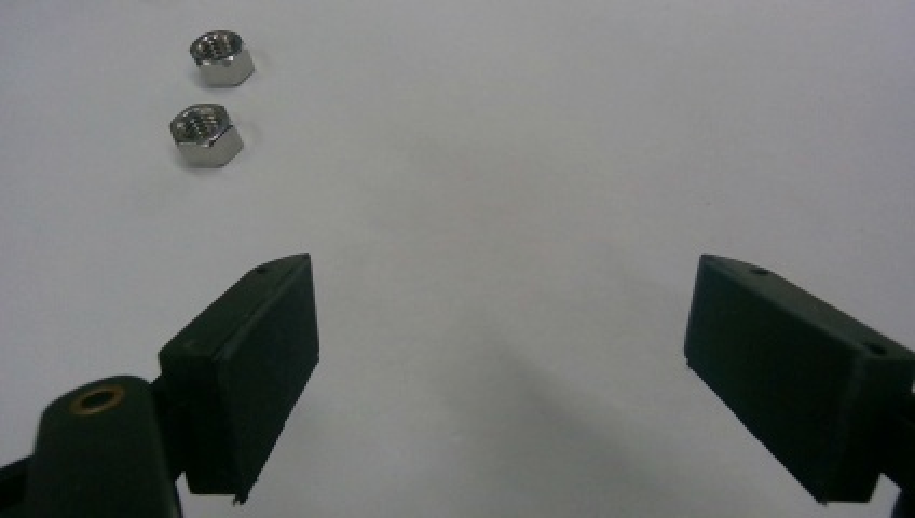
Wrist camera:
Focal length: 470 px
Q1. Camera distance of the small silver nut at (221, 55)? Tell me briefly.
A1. From the lens, the small silver nut at (221, 55) is about 0.194 m away.

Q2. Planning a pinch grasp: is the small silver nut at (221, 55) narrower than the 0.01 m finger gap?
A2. No

